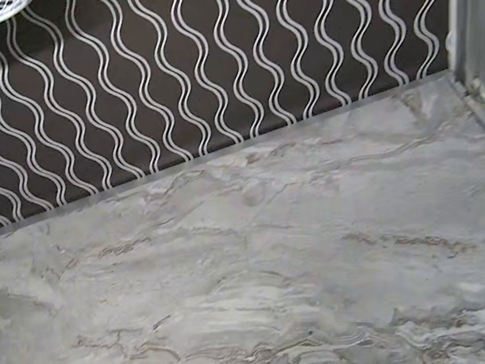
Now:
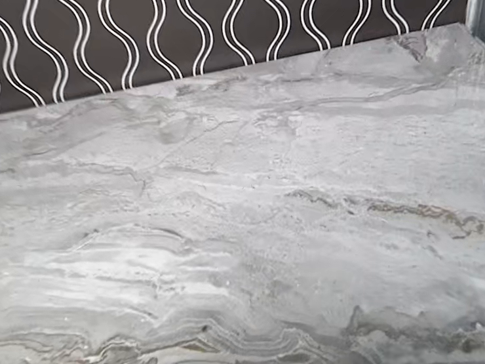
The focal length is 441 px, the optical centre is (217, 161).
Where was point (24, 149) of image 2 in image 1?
[150, 221]
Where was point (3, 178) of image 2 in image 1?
[145, 245]
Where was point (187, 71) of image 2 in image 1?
[246, 136]
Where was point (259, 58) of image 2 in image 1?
[299, 117]
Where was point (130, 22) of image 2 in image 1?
[202, 111]
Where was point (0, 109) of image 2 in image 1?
[112, 184]
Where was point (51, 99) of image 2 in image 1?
[148, 171]
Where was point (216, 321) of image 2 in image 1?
[316, 327]
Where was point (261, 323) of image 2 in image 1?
[342, 325]
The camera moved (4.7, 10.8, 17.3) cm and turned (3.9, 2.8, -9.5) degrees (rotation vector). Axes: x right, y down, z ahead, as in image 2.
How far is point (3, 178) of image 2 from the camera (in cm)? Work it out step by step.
In image 1: (145, 245)
Lens distortion: small, but non-square pixels can throw off triangulation
Estimated depth ≈ 38.4 cm
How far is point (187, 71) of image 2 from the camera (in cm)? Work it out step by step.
In image 1: (246, 136)
Lens distortion: small, but non-square pixels can throw off triangulation
Estimated depth ≈ 49.1 cm
